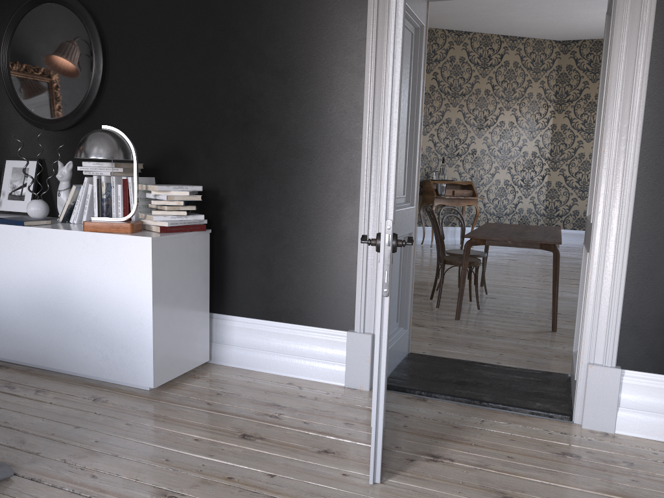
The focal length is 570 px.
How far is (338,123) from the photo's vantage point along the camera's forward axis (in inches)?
129

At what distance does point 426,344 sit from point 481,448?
166 cm

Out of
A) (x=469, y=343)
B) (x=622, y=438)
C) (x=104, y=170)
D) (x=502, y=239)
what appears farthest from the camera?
(x=502, y=239)

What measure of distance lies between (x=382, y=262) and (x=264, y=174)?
152cm

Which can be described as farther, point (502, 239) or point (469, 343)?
point (502, 239)

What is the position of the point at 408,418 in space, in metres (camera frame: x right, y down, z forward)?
(0.40, 0.83, 3.00)

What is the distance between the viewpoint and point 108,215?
3515 millimetres

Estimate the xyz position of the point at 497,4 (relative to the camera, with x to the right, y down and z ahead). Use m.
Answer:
(2.53, -3.93, 8.83)

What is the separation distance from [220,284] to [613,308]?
2.29 metres

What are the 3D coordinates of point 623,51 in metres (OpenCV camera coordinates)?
(1.38, -0.99, 2.71)

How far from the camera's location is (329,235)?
3386 millimetres

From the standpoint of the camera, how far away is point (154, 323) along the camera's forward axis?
123 inches

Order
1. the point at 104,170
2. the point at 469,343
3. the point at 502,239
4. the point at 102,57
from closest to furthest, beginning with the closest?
the point at 104,170
the point at 102,57
the point at 469,343
the point at 502,239

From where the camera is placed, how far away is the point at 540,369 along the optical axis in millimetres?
3861

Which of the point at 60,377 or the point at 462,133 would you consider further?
the point at 462,133

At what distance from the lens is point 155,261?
3.10 m

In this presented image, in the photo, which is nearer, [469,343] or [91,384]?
[91,384]

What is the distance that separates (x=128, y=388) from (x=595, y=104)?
10408 millimetres

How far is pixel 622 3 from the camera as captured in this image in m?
2.70

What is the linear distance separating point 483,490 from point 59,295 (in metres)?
2.52

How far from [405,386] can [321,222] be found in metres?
1.09

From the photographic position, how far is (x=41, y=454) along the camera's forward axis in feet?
8.21

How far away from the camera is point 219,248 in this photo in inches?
145
